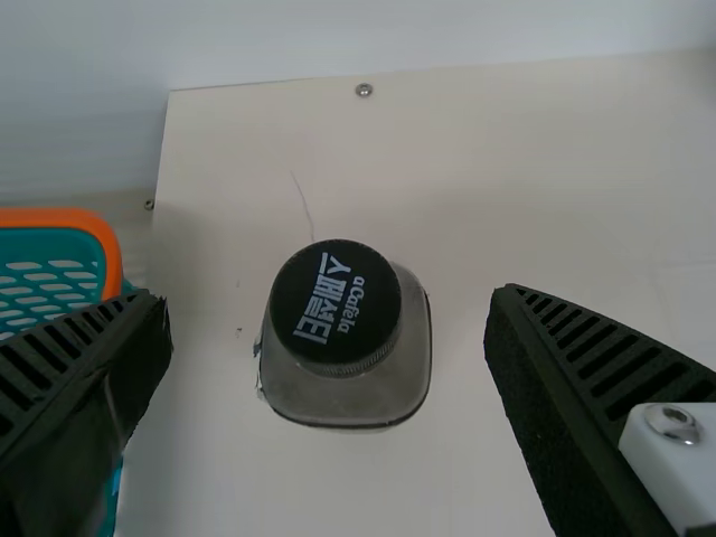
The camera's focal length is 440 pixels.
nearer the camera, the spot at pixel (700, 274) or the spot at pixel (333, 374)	The spot at pixel (333, 374).
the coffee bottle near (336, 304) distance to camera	12.5 cm.
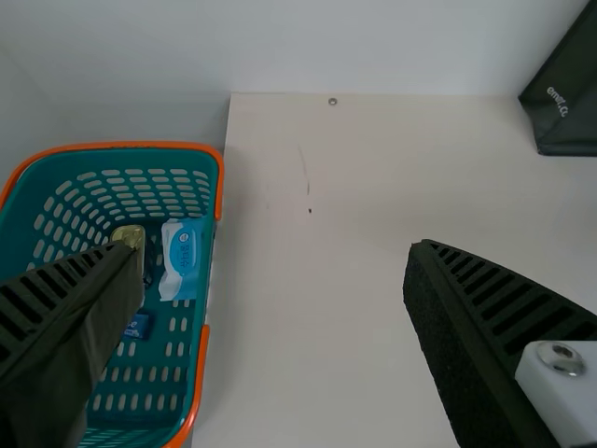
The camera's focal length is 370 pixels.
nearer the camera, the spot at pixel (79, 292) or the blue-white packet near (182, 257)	The spot at pixel (79, 292).
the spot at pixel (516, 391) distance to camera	6.4 cm.
